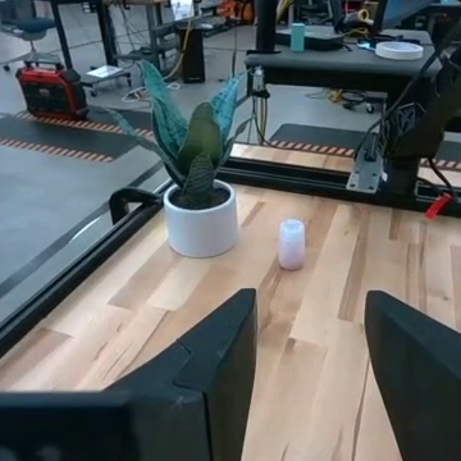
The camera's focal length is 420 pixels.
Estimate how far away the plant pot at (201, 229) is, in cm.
55.8
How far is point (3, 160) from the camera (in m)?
2.753
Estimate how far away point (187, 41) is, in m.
4.018
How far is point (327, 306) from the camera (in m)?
0.486
